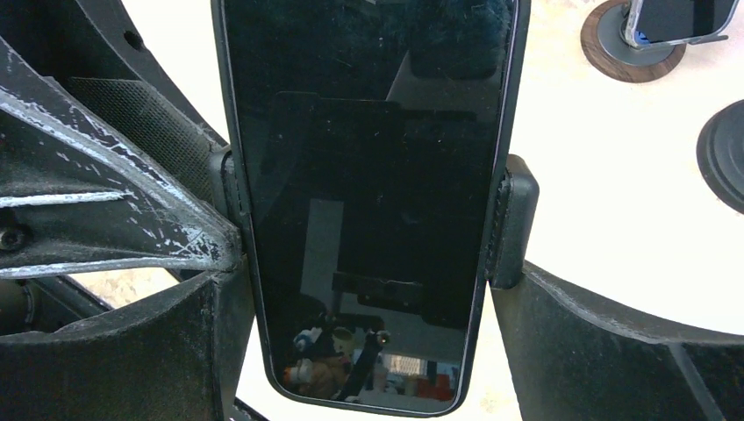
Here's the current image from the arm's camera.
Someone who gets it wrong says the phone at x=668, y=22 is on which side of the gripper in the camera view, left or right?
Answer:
Left
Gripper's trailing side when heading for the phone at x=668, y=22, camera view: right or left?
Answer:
Left
